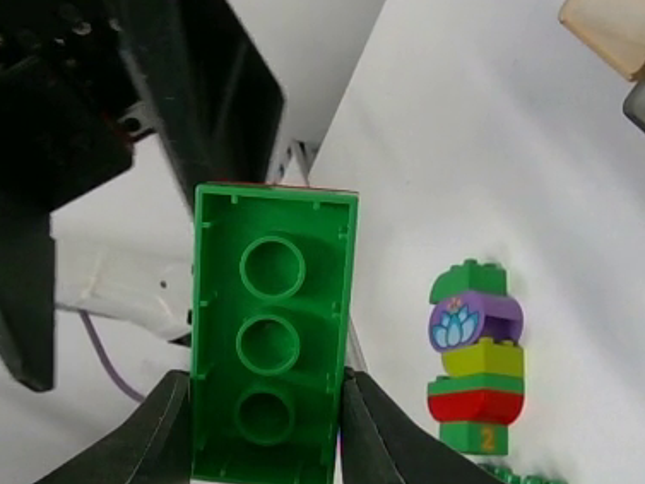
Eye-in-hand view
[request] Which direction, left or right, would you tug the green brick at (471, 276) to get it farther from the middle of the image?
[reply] right
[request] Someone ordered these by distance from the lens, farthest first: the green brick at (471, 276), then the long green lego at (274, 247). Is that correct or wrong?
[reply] correct
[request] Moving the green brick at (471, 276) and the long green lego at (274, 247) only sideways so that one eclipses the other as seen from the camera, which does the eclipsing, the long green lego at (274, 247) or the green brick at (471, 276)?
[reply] the long green lego
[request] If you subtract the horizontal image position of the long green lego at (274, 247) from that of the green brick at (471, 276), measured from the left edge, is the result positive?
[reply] yes
